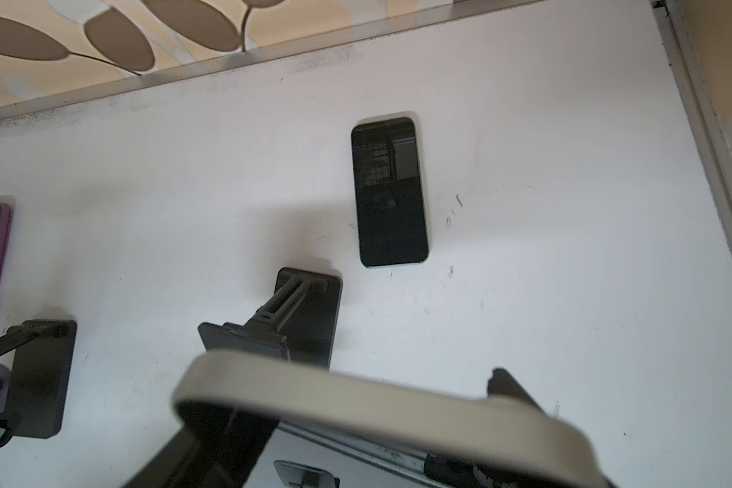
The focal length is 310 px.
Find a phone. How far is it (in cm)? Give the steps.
Pixel: (384, 141)
Endpoints: (380, 121), (395, 264)
Size in the image = √((395 - 380)² + (264 - 121)²) = 144 px
True size ≈ 14.5 cm
Distance from the camera = focal length × true size / size in the image = 310 × 14.5 / 144 = 31.2 cm
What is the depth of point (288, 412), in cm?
5.1
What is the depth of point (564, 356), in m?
0.286
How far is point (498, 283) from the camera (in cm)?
30.5
